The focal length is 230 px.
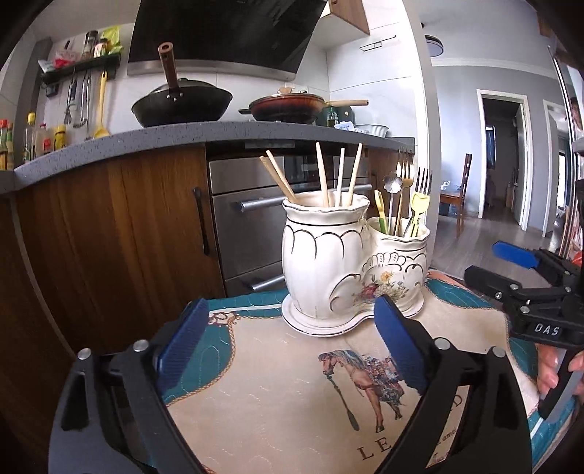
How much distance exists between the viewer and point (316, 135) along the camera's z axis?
0.561 meters

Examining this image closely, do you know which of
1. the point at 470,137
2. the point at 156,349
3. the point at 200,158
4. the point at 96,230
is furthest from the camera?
the point at 470,137

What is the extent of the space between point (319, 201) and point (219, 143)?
327 millimetres

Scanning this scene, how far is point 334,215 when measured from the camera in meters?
0.179

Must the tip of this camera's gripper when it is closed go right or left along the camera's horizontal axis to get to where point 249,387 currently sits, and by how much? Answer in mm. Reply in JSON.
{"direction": "left", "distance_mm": 37}

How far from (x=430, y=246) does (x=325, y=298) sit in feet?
4.234

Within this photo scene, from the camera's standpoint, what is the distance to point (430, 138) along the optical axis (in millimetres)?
900

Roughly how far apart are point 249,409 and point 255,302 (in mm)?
163

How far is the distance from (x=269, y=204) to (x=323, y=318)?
0.338 meters

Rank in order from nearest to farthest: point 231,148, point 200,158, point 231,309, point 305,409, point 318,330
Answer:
point 305,409 → point 318,330 → point 231,309 → point 200,158 → point 231,148

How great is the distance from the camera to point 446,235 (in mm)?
1933

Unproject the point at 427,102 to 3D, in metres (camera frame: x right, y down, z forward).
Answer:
(0.707, -0.699, 0.827)

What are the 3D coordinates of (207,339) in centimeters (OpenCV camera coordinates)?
(-9.3, 11.5, 22.8)

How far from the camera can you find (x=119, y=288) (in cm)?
36.7

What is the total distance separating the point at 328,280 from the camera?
0.194 m

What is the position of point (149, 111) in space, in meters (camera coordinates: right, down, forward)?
(-0.415, -0.380, 0.491)

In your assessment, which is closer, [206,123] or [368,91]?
[206,123]

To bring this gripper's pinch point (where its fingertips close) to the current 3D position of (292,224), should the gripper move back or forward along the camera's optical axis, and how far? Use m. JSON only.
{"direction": "forward", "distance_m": 0.072}

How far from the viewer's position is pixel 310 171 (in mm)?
614

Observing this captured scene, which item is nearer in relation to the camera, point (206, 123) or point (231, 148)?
point (206, 123)

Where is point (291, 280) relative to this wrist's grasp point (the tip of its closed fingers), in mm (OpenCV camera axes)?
(2, 5, 84)

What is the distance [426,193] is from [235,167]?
39.1cm

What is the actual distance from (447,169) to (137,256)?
12.493ft

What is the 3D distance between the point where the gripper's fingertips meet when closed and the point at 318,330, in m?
0.113

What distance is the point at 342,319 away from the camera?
0.226 meters

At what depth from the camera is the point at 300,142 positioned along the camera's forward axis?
61.6cm

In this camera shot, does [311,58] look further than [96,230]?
Yes
